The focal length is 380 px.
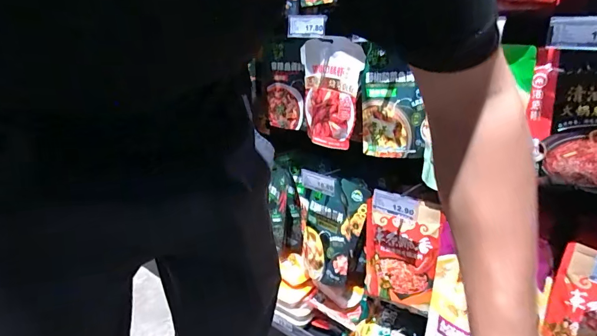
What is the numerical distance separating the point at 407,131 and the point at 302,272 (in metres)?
0.52

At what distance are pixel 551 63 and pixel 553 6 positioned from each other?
9.7cm

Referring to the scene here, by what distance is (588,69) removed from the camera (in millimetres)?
589

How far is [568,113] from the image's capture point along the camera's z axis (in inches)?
24.25

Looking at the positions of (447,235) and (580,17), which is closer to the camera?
(580,17)

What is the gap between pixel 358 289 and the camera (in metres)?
1.05

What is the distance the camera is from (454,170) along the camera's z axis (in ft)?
1.05

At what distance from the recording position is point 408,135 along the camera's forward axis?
0.83 metres

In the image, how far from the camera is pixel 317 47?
922 mm

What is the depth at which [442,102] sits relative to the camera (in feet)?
1.04

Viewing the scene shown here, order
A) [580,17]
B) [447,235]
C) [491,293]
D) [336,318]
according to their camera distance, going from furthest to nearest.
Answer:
[336,318]
[447,235]
[580,17]
[491,293]

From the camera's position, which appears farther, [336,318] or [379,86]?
[336,318]

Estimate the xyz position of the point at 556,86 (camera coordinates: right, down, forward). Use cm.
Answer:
(41.3, -13.1, 61.2)

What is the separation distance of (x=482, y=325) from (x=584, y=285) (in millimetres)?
530

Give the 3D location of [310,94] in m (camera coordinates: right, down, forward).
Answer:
(0.031, -0.187, 0.972)

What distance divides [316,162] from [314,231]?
25.0cm

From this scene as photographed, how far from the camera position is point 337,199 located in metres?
0.95

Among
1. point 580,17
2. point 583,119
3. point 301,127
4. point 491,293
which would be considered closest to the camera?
point 491,293

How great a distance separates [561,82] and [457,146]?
1.405 feet

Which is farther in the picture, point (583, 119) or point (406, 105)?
point (406, 105)

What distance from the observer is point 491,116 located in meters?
0.29

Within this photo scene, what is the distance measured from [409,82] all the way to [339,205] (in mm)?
328

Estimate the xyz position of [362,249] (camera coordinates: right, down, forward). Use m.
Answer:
(0.168, 0.215, 1.004)
